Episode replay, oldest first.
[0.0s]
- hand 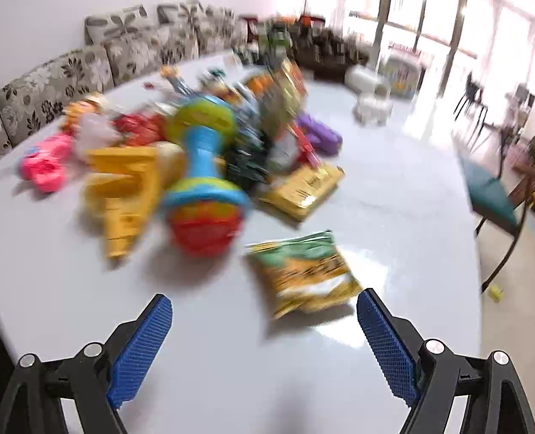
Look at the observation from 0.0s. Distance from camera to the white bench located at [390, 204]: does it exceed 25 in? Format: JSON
{"result": false}
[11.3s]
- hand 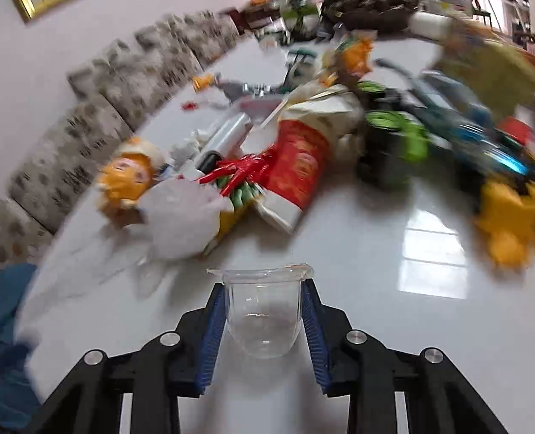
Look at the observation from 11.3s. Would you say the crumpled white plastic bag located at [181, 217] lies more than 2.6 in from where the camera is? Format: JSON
{"result": true}
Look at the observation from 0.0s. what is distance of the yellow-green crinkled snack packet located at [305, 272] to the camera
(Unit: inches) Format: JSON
{"result_in": 7.2}
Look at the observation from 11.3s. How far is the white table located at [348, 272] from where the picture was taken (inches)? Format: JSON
{"result_in": 5.8}
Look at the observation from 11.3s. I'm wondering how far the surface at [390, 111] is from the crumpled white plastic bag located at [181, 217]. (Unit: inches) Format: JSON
{"result_in": 6.0}
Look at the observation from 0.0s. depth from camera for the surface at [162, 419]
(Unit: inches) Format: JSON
{"result_in": 4.6}
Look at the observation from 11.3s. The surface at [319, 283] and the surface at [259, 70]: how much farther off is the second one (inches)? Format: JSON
{"result_in": 11.4}
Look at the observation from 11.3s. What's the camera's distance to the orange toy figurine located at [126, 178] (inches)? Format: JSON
{"result_in": 8.7}
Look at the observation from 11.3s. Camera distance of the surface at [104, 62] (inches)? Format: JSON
{"result_in": 47.6}
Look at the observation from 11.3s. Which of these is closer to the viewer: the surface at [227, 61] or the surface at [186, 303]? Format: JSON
{"result": "surface at [186, 303]"}
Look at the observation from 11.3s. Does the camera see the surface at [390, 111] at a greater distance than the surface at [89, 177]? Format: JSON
{"result": false}
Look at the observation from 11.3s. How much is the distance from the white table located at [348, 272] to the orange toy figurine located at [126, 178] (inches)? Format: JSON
{"result_in": 8.1}
